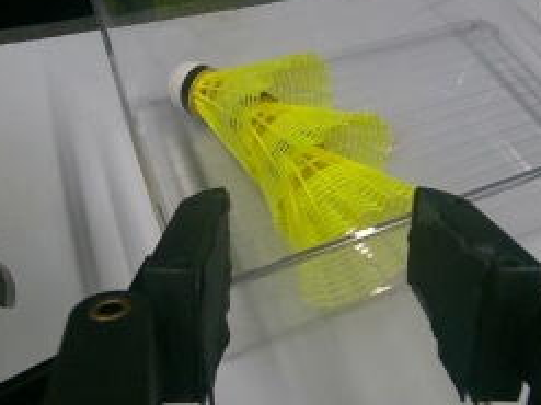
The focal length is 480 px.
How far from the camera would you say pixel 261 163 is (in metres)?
0.201

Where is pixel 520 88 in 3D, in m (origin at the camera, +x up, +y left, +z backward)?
(0.072, -0.158, -0.295)

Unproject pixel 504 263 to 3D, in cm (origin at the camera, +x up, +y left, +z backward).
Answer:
(-0.9, -3.4, -6.9)

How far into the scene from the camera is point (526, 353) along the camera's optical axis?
0.234 ft

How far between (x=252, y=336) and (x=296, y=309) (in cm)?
2.3

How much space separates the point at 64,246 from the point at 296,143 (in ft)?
0.382

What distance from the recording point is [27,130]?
0.833 feet

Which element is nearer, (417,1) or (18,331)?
(18,331)

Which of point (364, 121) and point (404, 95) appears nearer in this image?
point (364, 121)

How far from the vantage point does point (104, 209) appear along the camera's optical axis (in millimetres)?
231

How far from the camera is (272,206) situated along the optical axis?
0.638 ft

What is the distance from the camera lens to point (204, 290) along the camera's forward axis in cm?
7.2

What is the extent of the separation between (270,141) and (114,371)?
15.1 centimetres

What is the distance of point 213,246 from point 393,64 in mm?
258

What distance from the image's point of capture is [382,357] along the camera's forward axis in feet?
0.652

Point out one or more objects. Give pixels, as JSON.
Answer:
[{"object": "clear plastic tray", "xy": [145, 64]}]

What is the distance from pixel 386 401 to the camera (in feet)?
0.622

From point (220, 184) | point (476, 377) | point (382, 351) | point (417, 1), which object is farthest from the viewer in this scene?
point (417, 1)
